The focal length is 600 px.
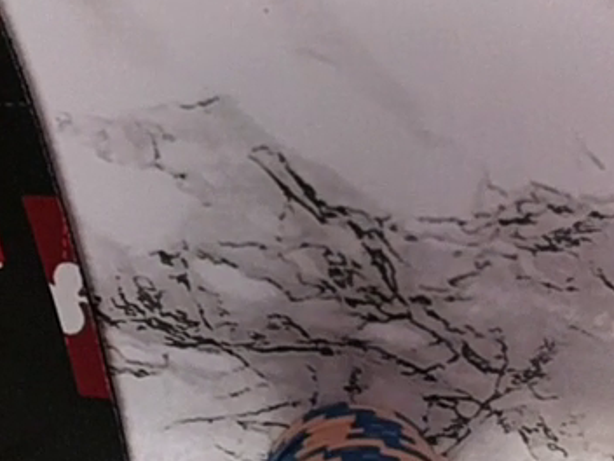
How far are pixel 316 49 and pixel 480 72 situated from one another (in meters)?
0.035

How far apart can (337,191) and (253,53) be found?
1.34 inches

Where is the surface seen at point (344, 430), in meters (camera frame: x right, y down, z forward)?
(0.007, 0.039, 0.113)

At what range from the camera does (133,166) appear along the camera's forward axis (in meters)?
0.125

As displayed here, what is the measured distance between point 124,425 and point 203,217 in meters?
0.051

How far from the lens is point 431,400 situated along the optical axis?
0.127 metres

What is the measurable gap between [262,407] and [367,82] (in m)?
0.073

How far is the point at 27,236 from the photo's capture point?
4.88 inches

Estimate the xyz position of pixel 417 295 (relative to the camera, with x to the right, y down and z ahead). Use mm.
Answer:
(23, 14, 125)

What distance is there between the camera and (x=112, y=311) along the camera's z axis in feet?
0.417

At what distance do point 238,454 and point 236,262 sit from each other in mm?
44

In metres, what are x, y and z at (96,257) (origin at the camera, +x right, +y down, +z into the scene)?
(-0.046, 0.006, 0.126)

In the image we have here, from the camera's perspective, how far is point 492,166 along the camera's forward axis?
4.85 inches

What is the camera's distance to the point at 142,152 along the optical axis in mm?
125

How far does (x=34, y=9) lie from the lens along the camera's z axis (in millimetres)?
123

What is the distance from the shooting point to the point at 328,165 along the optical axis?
12.4cm

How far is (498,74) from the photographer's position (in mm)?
122

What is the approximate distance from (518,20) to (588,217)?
0.151 feet
